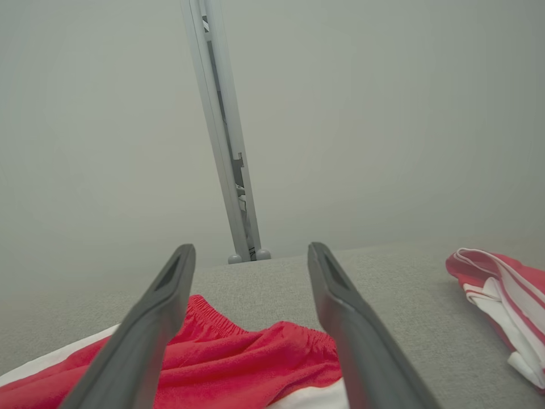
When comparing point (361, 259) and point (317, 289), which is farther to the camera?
point (361, 259)

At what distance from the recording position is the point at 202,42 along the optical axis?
0.58 m

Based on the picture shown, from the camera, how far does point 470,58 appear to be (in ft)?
1.90

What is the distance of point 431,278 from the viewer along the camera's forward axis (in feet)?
1.13

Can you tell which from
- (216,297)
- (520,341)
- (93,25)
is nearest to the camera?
(520,341)

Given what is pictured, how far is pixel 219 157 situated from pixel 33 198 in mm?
528

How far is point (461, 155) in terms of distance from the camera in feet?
2.12

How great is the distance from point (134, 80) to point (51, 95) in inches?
8.30

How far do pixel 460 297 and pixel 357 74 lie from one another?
47.0 cm

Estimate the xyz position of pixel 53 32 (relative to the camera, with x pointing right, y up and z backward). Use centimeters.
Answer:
(-47.8, 37.8, -55.8)

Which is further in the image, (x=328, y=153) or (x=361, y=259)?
(x=328, y=153)

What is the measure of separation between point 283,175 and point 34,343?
540mm

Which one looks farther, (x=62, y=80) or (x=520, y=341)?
(x=62, y=80)

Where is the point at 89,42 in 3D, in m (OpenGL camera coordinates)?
(-0.397, 0.354, -0.567)

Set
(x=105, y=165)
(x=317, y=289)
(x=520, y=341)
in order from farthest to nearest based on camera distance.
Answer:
1. (x=105, y=165)
2. (x=520, y=341)
3. (x=317, y=289)

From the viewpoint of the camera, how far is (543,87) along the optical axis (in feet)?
1.94

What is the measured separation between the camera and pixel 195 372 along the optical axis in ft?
0.66

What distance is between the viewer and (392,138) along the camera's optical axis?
639mm

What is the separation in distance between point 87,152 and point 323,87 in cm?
57.9

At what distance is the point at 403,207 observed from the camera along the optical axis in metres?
0.69

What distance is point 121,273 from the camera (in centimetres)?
76.4

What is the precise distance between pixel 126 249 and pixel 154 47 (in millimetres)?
512

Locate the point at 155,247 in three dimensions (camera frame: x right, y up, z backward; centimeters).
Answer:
(-31.7, -11.8, -74.2)
